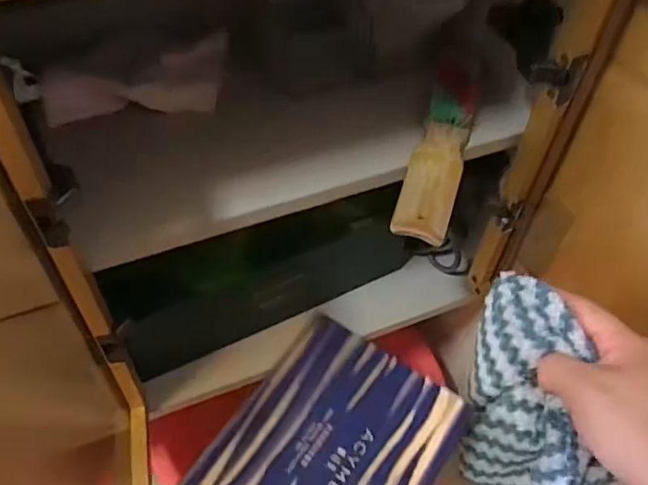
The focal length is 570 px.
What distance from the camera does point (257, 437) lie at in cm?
32.9

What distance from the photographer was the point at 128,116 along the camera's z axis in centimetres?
46.9

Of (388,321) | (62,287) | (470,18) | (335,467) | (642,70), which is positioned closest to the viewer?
(335,467)

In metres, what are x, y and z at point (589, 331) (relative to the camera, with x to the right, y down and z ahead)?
(0.153, 0.052, 0.337)

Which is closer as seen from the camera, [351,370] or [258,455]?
[258,455]

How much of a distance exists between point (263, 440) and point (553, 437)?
6.59 inches

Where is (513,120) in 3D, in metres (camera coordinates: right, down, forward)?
(0.160, -0.103, 0.499)

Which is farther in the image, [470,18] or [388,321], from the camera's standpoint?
[388,321]

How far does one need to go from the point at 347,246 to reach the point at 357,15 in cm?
21.0

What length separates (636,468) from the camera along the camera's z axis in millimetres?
283

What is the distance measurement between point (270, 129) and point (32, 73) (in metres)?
0.191

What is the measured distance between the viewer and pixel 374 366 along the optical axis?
359mm

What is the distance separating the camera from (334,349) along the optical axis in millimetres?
363

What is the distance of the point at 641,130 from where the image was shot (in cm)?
43.9

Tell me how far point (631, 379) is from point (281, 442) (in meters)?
0.189

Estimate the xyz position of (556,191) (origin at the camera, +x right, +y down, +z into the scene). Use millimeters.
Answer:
(214, -46, 543)

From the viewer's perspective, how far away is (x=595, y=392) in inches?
11.83

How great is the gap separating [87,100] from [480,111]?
327 millimetres

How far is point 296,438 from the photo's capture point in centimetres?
32.7

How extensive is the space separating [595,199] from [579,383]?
24.0 centimetres

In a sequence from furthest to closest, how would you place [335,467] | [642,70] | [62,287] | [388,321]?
[388,321] → [642,70] → [62,287] → [335,467]

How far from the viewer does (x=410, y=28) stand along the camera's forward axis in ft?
1.600

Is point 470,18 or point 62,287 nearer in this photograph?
point 62,287
